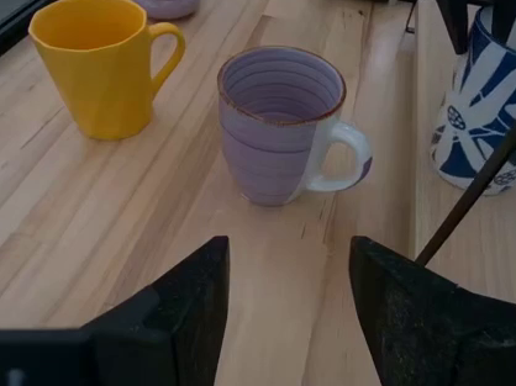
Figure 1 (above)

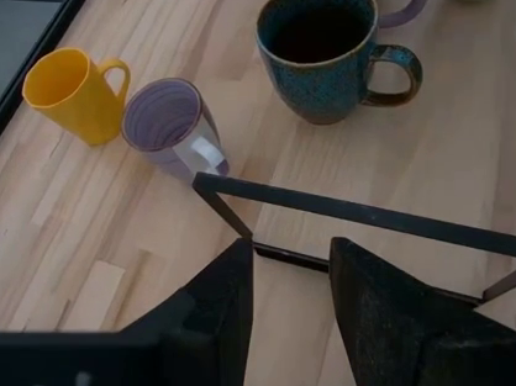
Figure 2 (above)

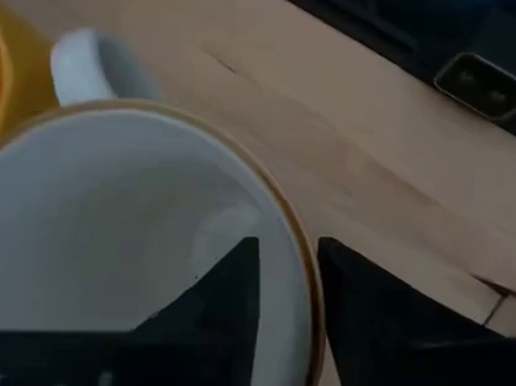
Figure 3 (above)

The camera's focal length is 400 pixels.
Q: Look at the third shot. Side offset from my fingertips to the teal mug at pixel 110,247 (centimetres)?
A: Seen from the wrist camera, the teal mug at pixel 110,247 is offset from the fingertips by 5.9cm to the left.
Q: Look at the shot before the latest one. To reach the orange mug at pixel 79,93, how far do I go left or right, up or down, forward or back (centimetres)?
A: The TCP reaches the orange mug at pixel 79,93 after a tool-frame translation of 21.4cm to the left, 0.5cm up and 36.0cm forward.
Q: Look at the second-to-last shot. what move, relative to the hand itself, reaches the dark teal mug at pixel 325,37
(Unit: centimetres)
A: My fingers reach the dark teal mug at pixel 325,37 once I move 5.0cm to the right, 6.2cm up and 30.0cm forward.
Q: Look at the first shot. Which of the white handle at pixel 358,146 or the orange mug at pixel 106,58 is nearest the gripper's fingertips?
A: Of the white handle at pixel 358,146 and the orange mug at pixel 106,58, the one the claw is nearest to is the white handle.
